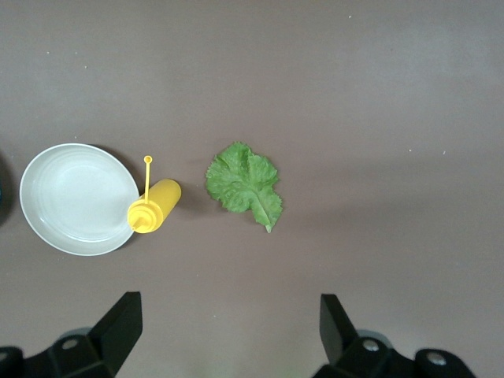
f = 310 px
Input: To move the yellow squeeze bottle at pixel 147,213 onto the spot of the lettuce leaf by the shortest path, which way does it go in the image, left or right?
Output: Right
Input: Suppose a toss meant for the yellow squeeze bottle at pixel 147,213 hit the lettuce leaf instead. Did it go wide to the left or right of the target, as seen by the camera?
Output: Right
